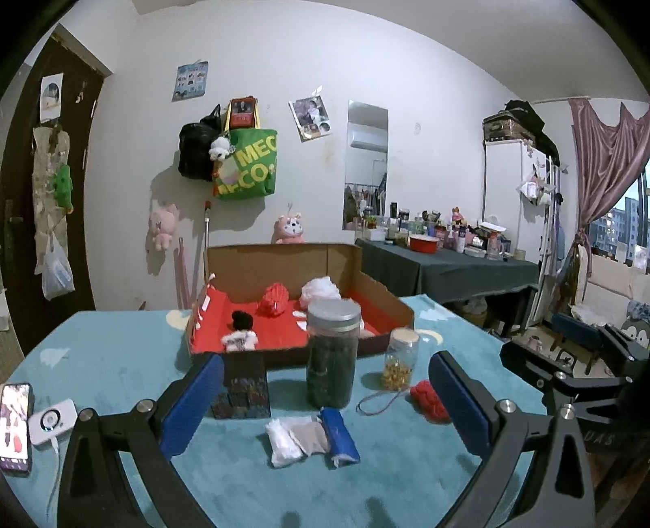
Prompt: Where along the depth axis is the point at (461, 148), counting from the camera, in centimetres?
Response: 158.5 cm

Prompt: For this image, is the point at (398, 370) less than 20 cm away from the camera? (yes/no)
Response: no

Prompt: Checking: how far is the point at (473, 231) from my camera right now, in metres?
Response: 1.574 m

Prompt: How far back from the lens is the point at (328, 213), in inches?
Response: 57.6 in

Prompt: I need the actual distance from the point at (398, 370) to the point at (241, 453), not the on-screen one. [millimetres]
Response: 212 mm

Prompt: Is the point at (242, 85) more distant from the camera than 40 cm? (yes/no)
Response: yes

